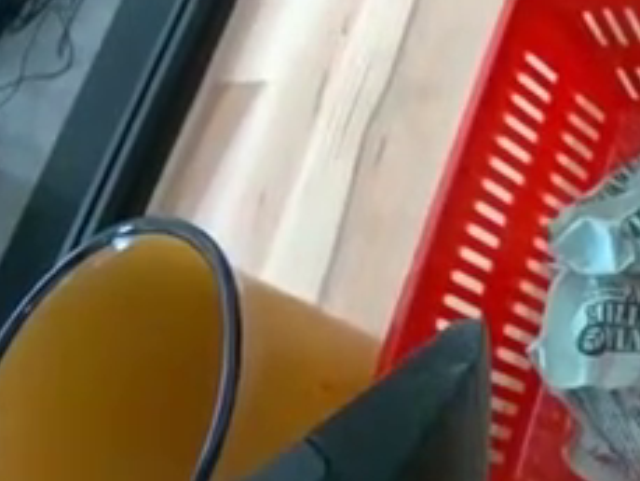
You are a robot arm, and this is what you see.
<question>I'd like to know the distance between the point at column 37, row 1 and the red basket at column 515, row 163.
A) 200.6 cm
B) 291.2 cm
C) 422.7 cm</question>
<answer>B) 291.2 cm</answer>
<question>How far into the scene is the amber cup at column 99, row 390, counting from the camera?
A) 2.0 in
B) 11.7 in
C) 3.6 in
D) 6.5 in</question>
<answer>B) 11.7 in</answer>
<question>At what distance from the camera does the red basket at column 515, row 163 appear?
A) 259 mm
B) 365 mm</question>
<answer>A) 259 mm</answer>
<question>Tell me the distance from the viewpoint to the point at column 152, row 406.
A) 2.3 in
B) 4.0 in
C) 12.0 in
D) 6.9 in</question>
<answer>C) 12.0 in</answer>
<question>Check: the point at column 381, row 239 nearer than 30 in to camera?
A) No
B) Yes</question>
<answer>B) Yes</answer>
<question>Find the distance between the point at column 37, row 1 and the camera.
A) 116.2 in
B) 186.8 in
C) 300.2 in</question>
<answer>A) 116.2 in</answer>
